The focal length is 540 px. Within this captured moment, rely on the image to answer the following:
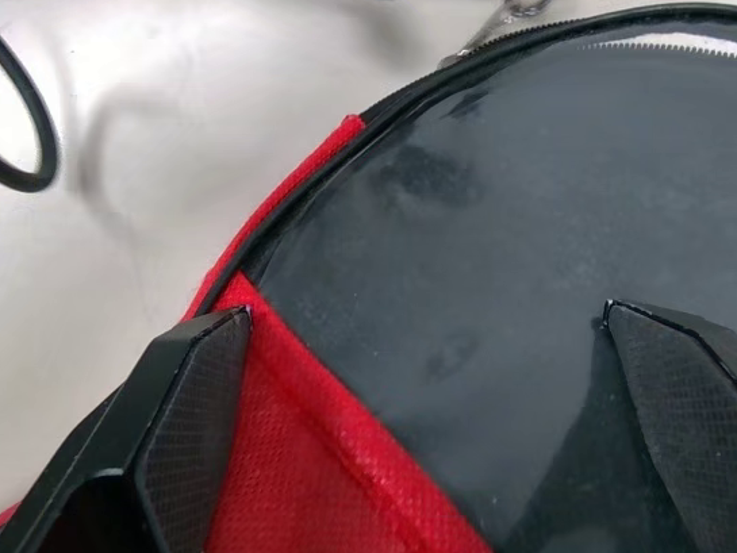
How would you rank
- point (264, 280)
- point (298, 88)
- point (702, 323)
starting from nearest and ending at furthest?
1. point (702, 323)
2. point (264, 280)
3. point (298, 88)

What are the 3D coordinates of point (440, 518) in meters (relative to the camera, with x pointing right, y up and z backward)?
(0.011, -0.038, -0.084)

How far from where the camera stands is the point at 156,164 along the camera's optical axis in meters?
0.14

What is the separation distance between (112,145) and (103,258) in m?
0.04

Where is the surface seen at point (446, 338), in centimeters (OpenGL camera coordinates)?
(1.5, -1.2, -10.4)

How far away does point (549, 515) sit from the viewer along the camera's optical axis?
0.09 metres

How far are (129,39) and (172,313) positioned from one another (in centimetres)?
10.2

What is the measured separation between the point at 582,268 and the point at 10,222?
0.13m

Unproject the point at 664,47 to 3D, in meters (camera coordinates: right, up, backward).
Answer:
(0.077, 0.059, -0.136)

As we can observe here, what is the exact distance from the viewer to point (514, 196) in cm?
12.0

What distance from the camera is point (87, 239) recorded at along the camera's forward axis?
0.417 ft

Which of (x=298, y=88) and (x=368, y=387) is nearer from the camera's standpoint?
(x=368, y=387)

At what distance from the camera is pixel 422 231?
116 mm

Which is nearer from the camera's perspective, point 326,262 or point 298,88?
point 326,262

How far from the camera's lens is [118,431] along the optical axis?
2.50 inches

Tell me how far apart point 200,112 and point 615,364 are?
0.12 m

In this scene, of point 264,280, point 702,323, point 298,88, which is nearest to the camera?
point 702,323

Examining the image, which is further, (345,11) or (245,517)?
(345,11)

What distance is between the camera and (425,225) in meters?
0.12

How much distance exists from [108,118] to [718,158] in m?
0.16

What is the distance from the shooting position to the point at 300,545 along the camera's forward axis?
0.272 ft

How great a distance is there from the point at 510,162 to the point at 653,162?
0.109 ft

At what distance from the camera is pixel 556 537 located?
0.275ft
